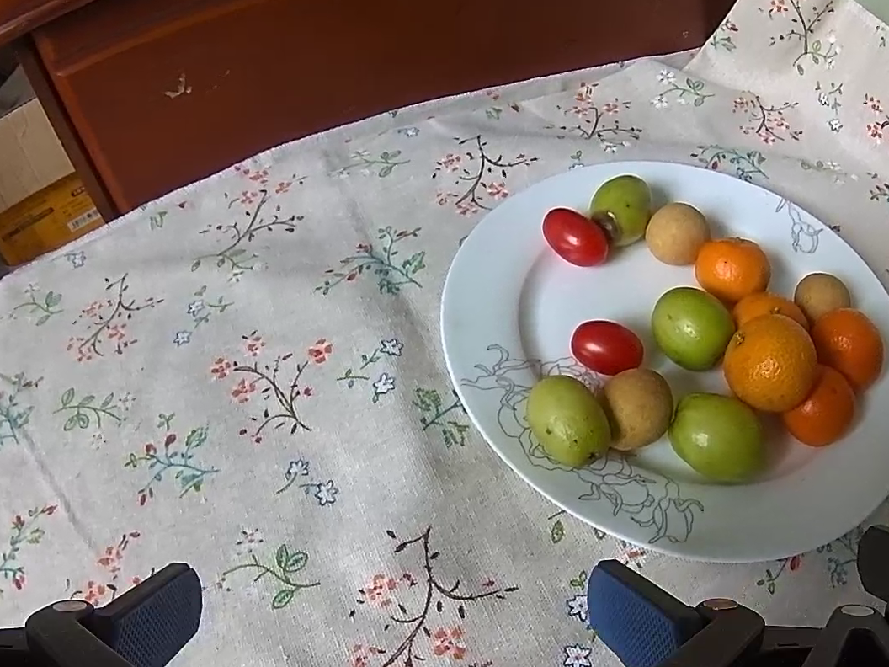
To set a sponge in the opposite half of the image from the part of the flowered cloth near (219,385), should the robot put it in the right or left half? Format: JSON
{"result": "right"}
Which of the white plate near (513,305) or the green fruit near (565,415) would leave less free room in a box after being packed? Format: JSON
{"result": "the white plate"}
